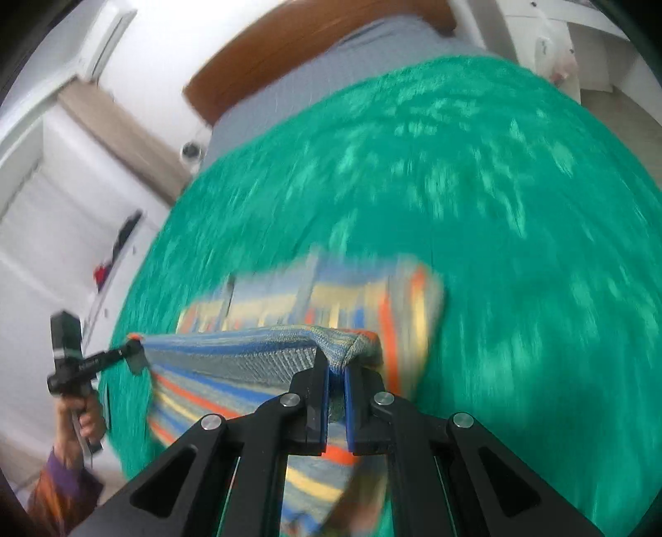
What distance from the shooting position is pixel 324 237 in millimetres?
328

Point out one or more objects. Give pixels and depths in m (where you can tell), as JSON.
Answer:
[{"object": "bedspread", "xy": [517, 207], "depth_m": 0.202}, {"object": "sweater", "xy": [232, 355]}]

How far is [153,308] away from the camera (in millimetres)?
552

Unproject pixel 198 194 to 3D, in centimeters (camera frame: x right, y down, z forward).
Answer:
(-55.2, -36.2, 89.1)

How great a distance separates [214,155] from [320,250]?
4.337 ft

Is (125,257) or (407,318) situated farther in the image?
(125,257)

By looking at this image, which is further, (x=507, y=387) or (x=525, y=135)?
(x=525, y=135)

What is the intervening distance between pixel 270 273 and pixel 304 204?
13.2 cm

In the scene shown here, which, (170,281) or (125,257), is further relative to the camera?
(125,257)

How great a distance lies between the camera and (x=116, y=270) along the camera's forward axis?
1.59 metres

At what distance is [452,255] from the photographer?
22.3 centimetres

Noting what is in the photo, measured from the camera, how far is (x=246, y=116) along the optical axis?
117.0 cm

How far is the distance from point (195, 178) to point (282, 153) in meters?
0.92

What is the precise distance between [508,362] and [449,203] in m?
0.18

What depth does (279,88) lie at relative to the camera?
109.1 centimetres

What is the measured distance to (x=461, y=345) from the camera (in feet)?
0.59

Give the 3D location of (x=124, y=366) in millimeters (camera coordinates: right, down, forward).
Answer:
(-600, 239, 515)

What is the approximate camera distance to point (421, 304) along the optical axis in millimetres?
206
